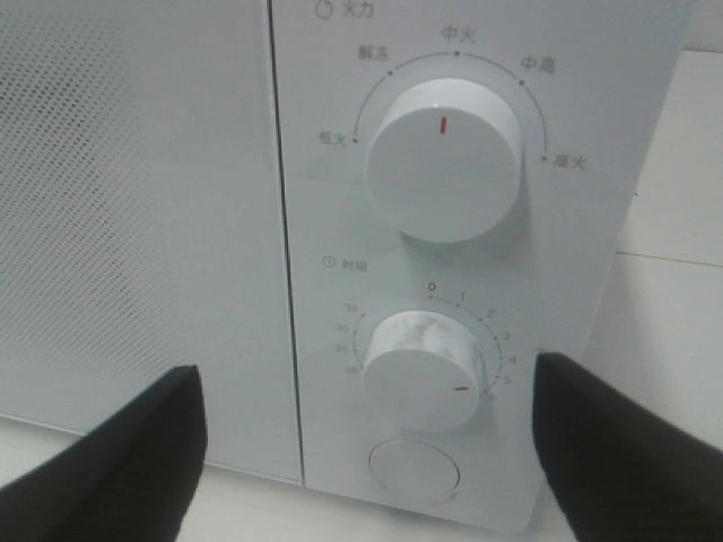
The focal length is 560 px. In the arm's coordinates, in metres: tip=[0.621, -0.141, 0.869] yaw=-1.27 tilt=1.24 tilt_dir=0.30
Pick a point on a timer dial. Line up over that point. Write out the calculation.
Timer dial: at (424, 370)
Where the gripper would land: below the image
Offset right in the image ≈ 0.019 m
Offset up in the image ≈ 0.032 m
Image right, in the arm's axes = (cos(yaw), sin(yaw)) = (cos(-1.27), sin(-1.27)) = (0.296, -0.955)
Image up, in the arm's axes = (-sin(yaw), cos(yaw)) = (0.955, 0.296)
Move = offset right × image right + offset up × image up = 0.019 × (0.296, -0.955) + 0.032 × (0.955, 0.296) = (0.036, -0.009) m
Goal = tip + move = (0.621, -0.141) + (0.036, -0.009) = (0.657, -0.150) m
Length of the move = √(0.036² + (-0.009)²) = 0.037 m
Lined up already (within 0.02 m)? 0.037 ≥ 0.02, so no
